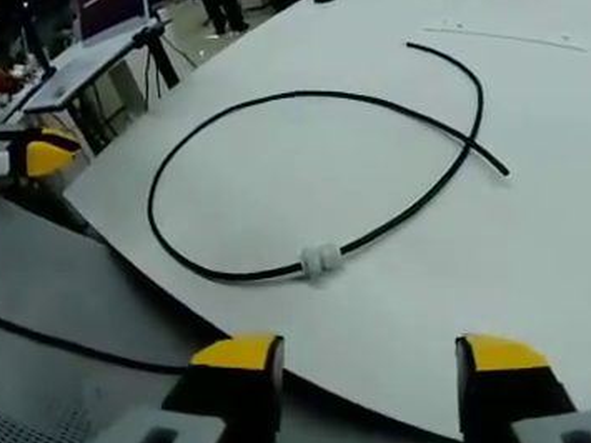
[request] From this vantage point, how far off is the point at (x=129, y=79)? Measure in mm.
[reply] 2039 mm.
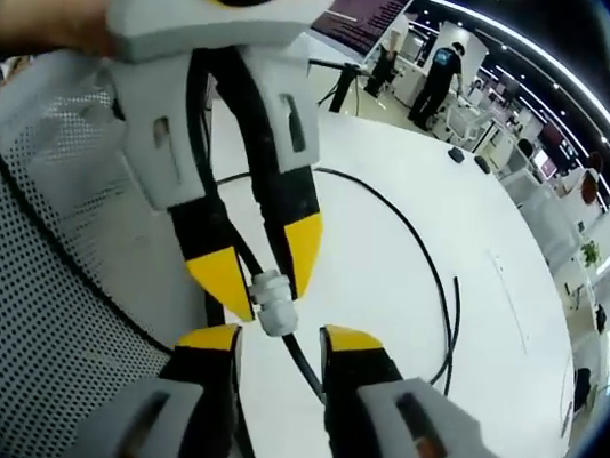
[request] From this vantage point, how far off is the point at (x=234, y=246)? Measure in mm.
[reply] 95 mm.
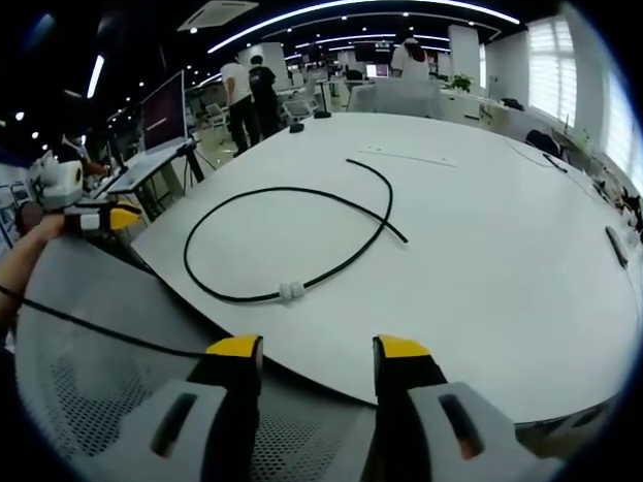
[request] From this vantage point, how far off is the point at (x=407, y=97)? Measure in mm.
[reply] 1110 mm.
